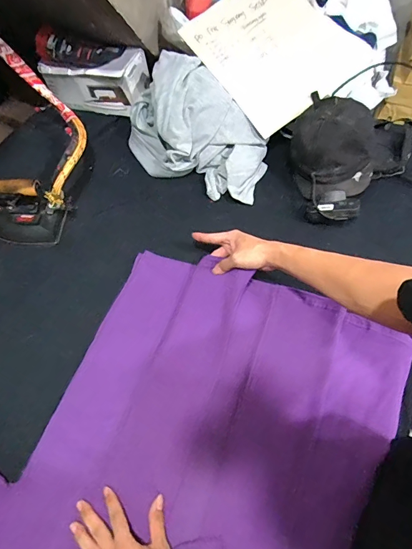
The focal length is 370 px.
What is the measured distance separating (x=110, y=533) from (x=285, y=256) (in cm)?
47.6

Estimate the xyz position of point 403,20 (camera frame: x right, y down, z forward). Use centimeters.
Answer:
(69.7, -89.5, 130.5)

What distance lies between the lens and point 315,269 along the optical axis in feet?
1.832

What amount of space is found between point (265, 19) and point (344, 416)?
83.2 cm

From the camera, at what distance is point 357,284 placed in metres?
0.511

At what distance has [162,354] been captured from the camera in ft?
2.099

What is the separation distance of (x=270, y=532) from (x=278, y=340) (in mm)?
280

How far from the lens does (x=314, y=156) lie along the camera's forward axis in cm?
74.5

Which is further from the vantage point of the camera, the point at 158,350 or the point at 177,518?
the point at 158,350

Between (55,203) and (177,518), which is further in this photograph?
(55,203)

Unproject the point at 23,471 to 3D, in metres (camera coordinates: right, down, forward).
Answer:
(-0.276, 0.298, 0.559)

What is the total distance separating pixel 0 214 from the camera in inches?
30.68

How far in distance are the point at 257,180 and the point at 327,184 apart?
151mm

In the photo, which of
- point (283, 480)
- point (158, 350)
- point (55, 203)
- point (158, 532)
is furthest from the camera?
point (55, 203)

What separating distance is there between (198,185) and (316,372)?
0.478 meters

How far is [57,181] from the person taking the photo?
0.732 metres

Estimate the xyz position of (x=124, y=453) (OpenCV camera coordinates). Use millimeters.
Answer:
(-125, 276, 568)

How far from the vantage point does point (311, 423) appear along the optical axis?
0.589m

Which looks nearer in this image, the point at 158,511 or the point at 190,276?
the point at 158,511

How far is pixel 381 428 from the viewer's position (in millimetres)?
570

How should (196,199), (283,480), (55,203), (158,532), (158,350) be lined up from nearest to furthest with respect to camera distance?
(158,532), (283,480), (158,350), (55,203), (196,199)

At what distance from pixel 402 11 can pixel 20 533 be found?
1.769m

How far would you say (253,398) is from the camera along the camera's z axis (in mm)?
610
